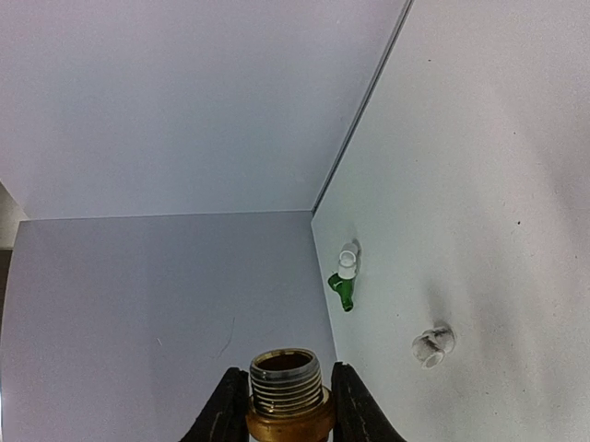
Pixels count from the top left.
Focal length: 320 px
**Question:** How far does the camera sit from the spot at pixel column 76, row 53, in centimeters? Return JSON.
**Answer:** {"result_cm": 40.9}

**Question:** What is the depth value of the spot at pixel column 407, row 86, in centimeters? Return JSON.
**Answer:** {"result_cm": 43.4}

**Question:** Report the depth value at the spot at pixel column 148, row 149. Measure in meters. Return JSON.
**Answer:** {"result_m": 0.657}

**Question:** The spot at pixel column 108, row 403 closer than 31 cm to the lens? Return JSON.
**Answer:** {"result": false}

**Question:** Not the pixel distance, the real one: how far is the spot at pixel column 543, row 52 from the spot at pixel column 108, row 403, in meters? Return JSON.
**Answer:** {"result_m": 1.012}

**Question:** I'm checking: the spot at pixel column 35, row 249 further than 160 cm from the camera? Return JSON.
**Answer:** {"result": false}

